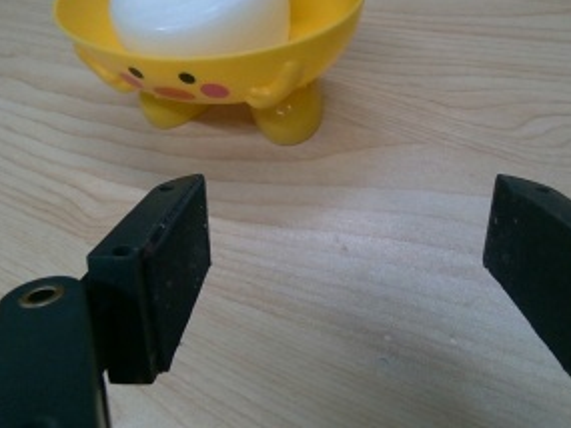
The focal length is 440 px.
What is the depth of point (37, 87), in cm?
23.8
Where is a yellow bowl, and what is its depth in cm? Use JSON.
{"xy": [263, 79], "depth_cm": 14.8}
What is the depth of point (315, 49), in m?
0.142
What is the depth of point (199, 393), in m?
0.140
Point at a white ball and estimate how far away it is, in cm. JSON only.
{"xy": [199, 3], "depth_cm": 14.6}
